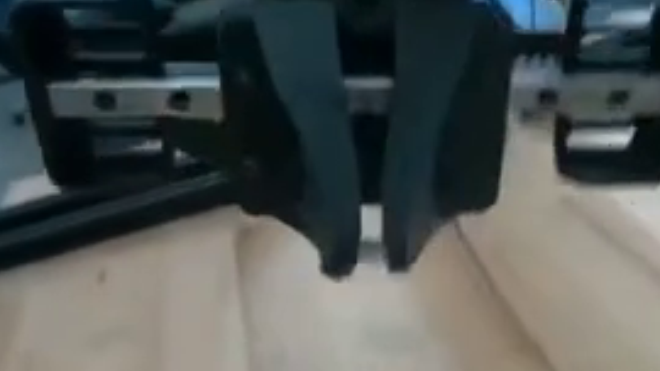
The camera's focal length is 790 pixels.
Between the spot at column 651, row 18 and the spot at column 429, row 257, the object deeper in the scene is the spot at column 429, row 257.
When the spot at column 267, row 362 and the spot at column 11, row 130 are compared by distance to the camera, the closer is the spot at column 267, row 362.
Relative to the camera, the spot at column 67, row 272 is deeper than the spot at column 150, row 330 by 9.8 cm.
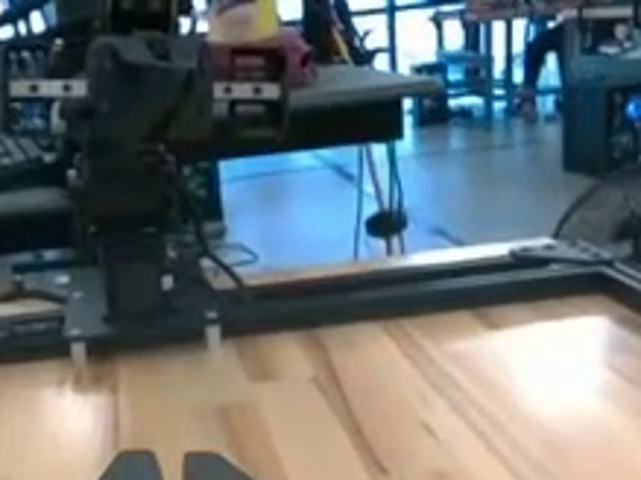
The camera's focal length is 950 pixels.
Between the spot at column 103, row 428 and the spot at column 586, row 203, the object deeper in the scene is the spot at column 586, row 203.
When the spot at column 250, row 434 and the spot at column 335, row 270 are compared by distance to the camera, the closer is the spot at column 250, row 434.
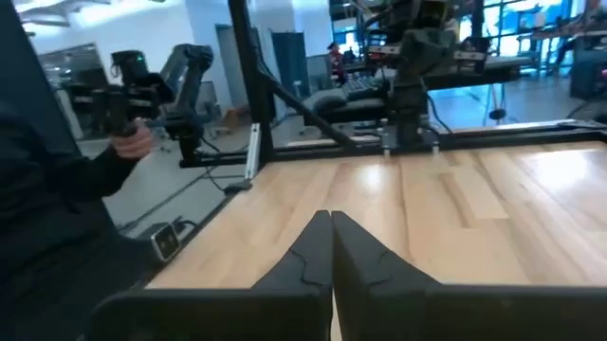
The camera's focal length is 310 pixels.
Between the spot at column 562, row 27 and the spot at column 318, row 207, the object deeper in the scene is the spot at column 562, row 27.
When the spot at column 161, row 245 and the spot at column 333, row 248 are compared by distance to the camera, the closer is the spot at column 333, row 248.
